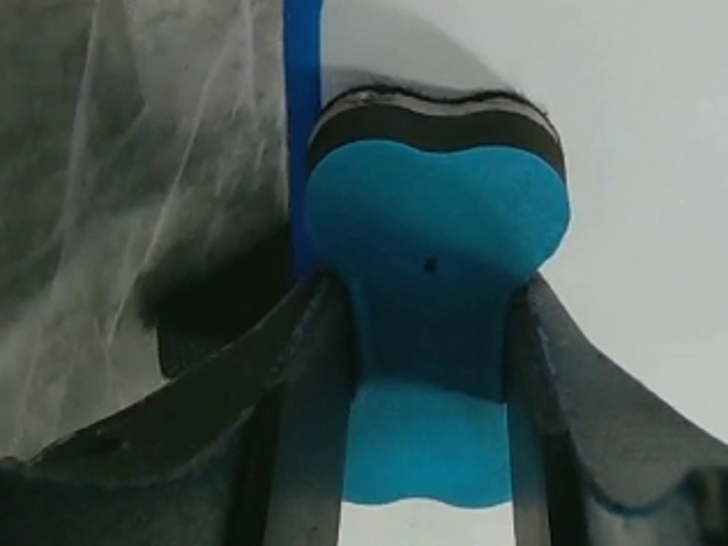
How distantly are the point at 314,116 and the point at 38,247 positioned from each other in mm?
48

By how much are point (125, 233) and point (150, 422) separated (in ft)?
0.259

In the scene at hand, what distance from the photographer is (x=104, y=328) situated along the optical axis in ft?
0.543

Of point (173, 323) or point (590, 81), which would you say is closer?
point (590, 81)

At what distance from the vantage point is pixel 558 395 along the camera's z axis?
9.1cm

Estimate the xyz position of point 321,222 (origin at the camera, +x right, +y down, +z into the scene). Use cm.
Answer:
(-0.6, -0.7, 12.9)

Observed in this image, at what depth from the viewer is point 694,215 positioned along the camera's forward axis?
5.63 inches

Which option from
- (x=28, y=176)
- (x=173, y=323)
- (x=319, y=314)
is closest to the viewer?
(x=319, y=314)

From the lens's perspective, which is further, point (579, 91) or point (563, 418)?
point (579, 91)

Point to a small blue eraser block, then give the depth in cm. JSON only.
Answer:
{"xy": [434, 222], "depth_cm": 12.7}

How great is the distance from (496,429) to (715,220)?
1.95 inches

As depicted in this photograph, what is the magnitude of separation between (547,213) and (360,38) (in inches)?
1.53

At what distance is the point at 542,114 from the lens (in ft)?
0.445

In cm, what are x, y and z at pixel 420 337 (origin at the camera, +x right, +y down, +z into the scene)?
(0.9, 1.0, 13.9)

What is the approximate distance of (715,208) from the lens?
0.464ft

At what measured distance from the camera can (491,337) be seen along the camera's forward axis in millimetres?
137

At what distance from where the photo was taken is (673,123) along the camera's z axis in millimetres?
133

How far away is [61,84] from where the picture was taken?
0.136m
